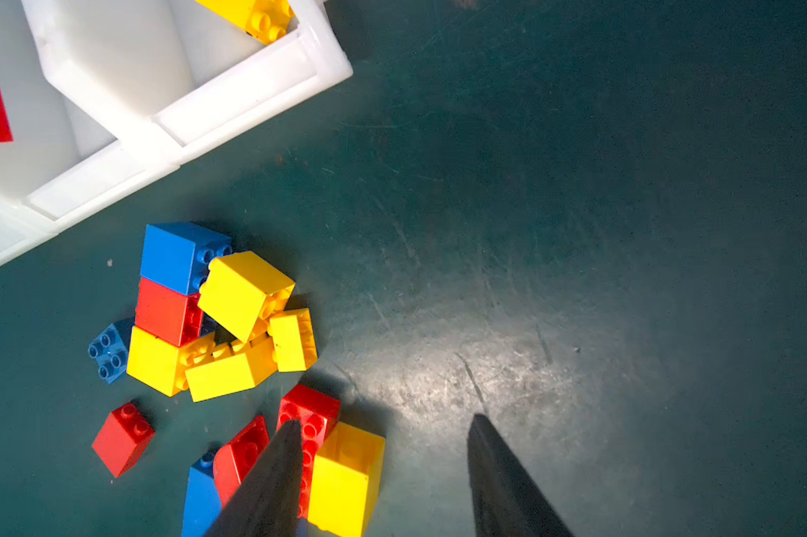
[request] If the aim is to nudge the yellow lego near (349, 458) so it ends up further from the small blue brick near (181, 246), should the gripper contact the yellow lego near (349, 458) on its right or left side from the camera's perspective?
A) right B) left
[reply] B
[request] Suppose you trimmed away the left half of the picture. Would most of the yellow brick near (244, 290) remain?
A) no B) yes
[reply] A
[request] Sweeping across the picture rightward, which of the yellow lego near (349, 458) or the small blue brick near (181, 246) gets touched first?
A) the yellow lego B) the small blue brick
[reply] B
